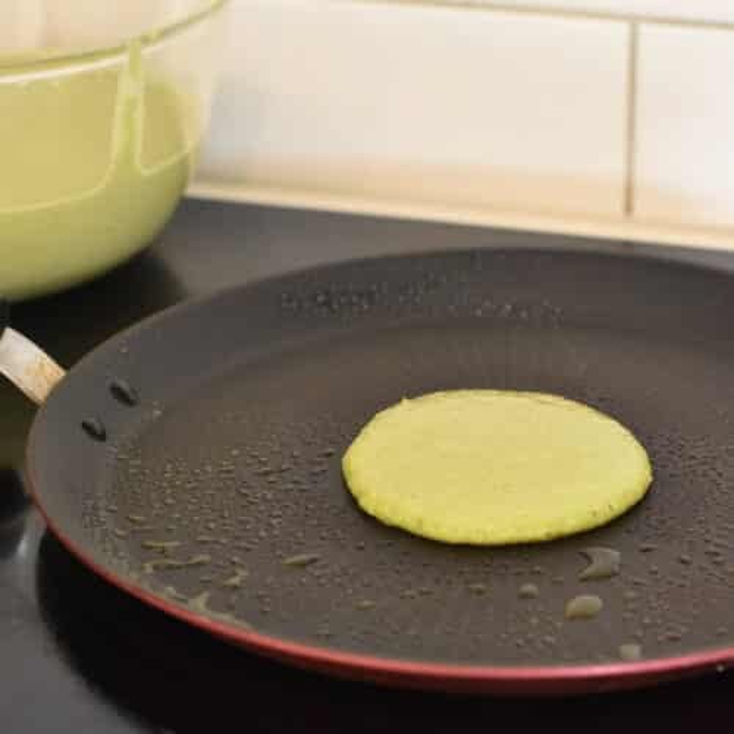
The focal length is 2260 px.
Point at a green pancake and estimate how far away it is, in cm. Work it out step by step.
Pixel: (495, 467)
Opposite edges: (342, 464), (651, 470)
Size in pixels = √((651 - 342)² + (470 - 464)²) = 309 px
Actual size ≈ 10.5 cm
Distance = focal length × actual size / size in pixels = 2260 × 10.5 / 309 = 76.8 cm
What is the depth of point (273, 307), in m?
0.876
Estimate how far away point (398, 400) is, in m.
0.830
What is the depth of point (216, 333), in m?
0.856
